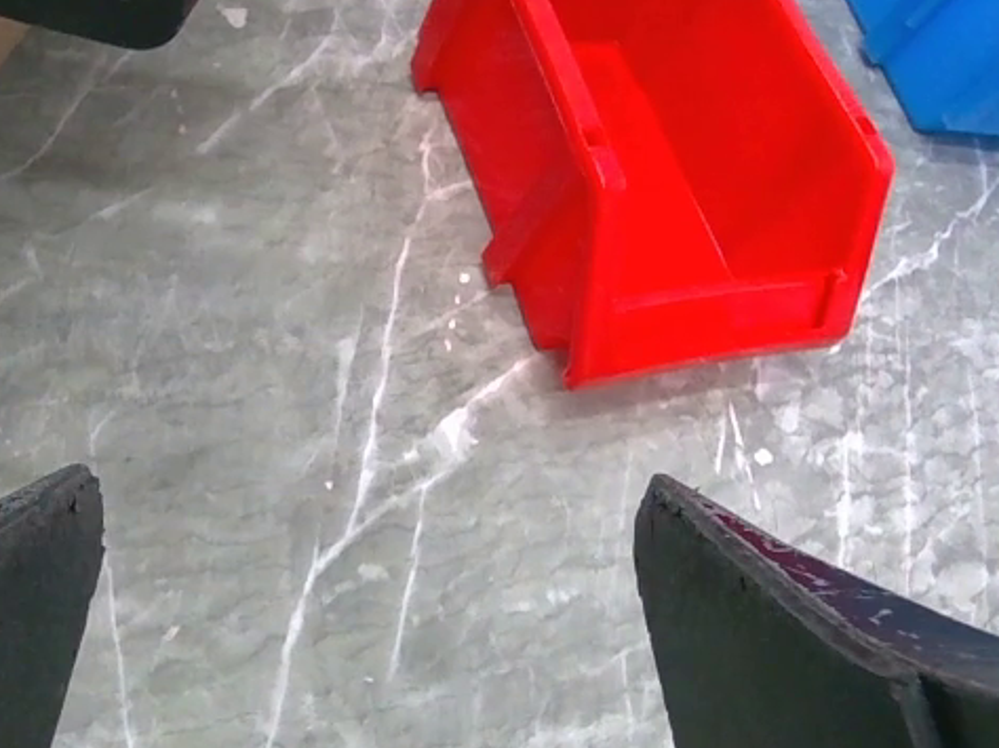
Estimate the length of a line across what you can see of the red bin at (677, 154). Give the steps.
Real span: about 12.9 cm
Edge pixels: (471, 172), (816, 43)
Apparent span = sqrt((816 - 471)^2 + (172 - 43)^2) = 368 px
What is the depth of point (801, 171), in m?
0.33
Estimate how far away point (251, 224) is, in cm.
30.9
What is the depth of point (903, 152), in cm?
44.5
